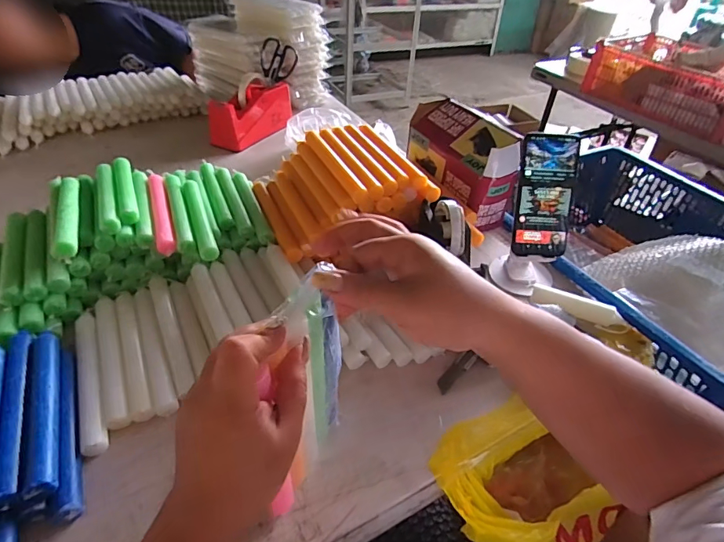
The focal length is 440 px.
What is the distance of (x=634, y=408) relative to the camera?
0.912ft

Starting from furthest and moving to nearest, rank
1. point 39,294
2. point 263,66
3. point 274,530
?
point 263,66, point 39,294, point 274,530

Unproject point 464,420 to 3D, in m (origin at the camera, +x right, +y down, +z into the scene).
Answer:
(0.110, 0.160, 0.462)

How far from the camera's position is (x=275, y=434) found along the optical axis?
255 millimetres

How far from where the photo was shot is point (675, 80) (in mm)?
1174

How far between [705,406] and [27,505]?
1.740ft

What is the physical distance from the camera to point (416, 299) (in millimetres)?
252

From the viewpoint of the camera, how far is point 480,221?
29.03 inches

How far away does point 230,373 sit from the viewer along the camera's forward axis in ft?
0.799

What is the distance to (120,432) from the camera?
1.486 ft

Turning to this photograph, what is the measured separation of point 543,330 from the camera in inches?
10.46

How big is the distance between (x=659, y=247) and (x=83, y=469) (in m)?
0.903

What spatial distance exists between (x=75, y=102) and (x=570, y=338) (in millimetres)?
1142

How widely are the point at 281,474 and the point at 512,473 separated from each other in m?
0.457

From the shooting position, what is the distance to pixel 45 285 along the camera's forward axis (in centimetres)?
54.8

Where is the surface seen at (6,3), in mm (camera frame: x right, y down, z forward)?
(-810, -613, 1057)

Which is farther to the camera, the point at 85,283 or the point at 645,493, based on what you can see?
the point at 85,283

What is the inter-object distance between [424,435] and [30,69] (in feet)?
4.115

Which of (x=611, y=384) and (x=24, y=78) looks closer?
(x=611, y=384)

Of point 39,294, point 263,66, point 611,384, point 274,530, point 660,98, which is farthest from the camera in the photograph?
point 660,98

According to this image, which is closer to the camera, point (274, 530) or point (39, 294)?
point (274, 530)

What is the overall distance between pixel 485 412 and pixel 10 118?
3.597ft

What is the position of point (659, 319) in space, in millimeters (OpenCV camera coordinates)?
(470, 76, 669)
